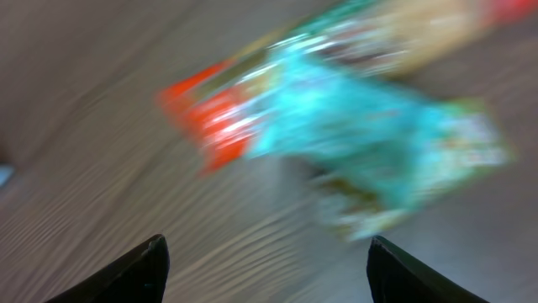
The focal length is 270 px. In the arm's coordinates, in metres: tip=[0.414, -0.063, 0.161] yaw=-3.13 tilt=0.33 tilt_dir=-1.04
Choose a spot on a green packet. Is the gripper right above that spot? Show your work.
Green packet: pixel (466, 151)
Going straight down, the gripper lands at: (297, 163)
Error right in the picture ≈ 0.121 m
Error up in the picture ≈ 0.022 m
Picture right, in the arm's axes = (cos(yaw), sin(yaw)) = (cos(-3.13), sin(-3.13)) = (-1.000, -0.012)
Picture up, in the arm's axes = (-sin(yaw), cos(yaw)) = (0.012, -1.000)
Move = error right * picture right + error up * picture up = 0.121 * (-1.000, -0.012) + 0.022 * (0.012, -1.000) = (-0.121, -0.023) m
Goal = tip + move = (0.414, -0.063) + (-0.121, -0.023) = (0.293, -0.086) m
Distance to move = sqrt((-0.121)^2 + (-0.023)^2) = 0.123 m
Lined up (within 0.02 m)? 0.123 >= 0.02, so no
